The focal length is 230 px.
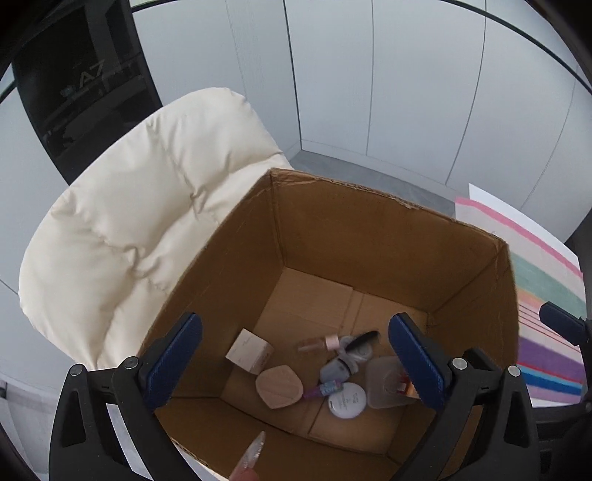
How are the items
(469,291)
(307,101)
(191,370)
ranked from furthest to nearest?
(307,101), (469,291), (191,370)

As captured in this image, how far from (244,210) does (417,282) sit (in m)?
0.252

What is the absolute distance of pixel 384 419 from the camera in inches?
9.97

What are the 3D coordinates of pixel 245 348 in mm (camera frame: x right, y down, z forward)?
(-68, 136, 290)

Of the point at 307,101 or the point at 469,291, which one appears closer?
the point at 469,291

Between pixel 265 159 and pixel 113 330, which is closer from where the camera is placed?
pixel 113 330

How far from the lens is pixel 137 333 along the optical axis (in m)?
0.248

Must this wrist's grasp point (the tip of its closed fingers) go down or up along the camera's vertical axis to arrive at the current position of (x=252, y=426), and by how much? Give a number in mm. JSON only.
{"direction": "down", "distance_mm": 197}

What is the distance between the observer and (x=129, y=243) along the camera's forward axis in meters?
0.270

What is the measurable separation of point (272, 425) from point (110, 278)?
31.3 centimetres

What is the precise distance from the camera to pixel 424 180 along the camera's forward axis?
3.429 feet

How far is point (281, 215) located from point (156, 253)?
0.681ft

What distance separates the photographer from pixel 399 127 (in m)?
0.905

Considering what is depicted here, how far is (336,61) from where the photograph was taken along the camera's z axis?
0.790 m

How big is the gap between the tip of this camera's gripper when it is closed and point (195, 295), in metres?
0.113

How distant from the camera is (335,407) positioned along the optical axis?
0.857ft

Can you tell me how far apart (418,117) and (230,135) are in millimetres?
925

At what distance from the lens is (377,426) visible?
249 millimetres

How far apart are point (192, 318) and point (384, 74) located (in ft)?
3.675

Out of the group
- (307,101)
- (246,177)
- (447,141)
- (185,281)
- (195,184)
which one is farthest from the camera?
(307,101)

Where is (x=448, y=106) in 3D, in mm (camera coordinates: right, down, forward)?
(663, -622, 667)

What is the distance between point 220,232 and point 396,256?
8.35 inches

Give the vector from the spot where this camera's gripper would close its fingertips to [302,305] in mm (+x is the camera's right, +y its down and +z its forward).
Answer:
(13, 58, 244)

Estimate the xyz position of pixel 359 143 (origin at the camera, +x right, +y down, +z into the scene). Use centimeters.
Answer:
(35.4, -58.4, 111.6)

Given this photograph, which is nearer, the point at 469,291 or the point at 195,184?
the point at 469,291

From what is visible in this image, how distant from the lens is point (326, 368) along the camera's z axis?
29.6 cm

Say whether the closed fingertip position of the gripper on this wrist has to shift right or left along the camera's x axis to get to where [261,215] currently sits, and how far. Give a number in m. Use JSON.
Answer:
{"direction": "left", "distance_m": 0.040}
